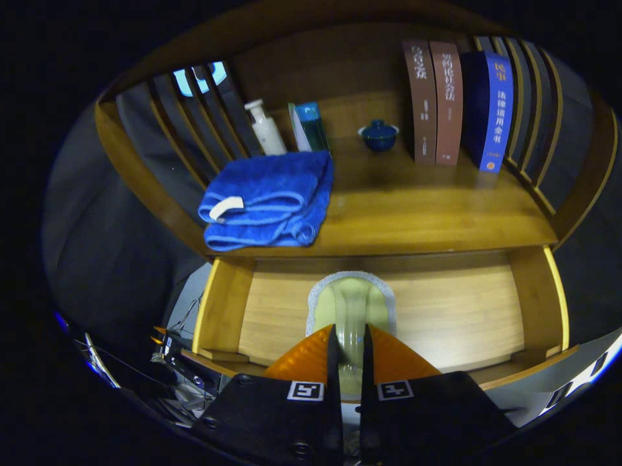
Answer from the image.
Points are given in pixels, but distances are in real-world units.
distance from the spot at pixel (222,173) to the spot at pixel (511,345) is roughly 55.1 centimetres
The distance from the camera to the spot at pixel (222,173) is 30.9 centimetres.
The spot at pixel (186,199) lies at roughly 112.6 centimetres from the camera.
Looking at the spot at pixel (365,93) and the spot at pixel (511,345), the camera sits closer to the spot at pixel (511,345).
The depth of the spot at pixel (310,202) is 27.9 centimetres.
